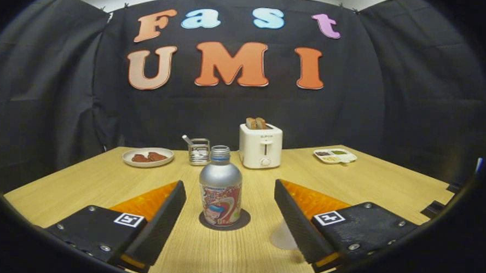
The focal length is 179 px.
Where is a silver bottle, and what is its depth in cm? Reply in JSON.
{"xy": [220, 187], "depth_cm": 25.2}
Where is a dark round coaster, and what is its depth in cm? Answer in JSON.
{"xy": [245, 219], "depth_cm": 29.3}
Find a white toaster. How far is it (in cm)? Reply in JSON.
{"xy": [260, 146], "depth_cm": 52.7}
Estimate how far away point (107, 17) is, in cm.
80.2
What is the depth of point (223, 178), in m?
0.254
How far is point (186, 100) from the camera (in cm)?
84.8
